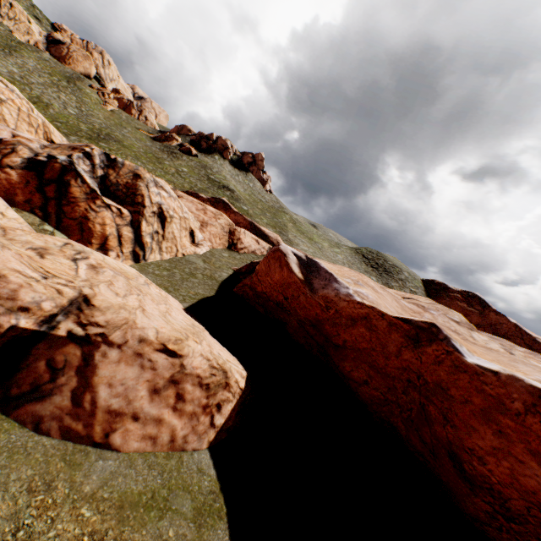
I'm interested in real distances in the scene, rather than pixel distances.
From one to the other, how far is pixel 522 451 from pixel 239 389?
420 inches

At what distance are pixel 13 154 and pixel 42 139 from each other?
11.0 m

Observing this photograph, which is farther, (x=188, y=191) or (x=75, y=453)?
(x=188, y=191)

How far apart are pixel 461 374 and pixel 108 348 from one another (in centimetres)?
1387

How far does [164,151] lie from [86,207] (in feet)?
149

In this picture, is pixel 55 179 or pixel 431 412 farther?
pixel 55 179

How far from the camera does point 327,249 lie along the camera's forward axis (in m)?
53.3

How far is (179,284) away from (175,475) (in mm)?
12675

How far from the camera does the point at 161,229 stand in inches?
866

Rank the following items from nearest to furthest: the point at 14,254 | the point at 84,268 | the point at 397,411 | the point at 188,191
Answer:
1. the point at 14,254
2. the point at 84,268
3. the point at 397,411
4. the point at 188,191

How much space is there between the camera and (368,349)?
48.4 feet

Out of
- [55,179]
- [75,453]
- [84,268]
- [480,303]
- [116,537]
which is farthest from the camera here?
[480,303]

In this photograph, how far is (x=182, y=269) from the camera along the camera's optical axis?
72.2ft

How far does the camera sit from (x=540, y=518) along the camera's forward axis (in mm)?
9672

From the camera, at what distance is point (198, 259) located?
24766mm

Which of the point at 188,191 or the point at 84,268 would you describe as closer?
the point at 84,268

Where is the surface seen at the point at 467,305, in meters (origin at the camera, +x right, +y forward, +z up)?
(37.24, 51.03, -6.62)

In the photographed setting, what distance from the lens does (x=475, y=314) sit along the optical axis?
49344 millimetres

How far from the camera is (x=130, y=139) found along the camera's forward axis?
51.6 metres

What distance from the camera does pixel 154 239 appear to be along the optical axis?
21.2 m

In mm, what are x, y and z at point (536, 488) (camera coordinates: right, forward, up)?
(9237, 9398, -7563)

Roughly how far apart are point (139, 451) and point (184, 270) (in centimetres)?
1450

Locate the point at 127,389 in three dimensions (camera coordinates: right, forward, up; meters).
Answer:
(-5.11, 9.66, -4.24)
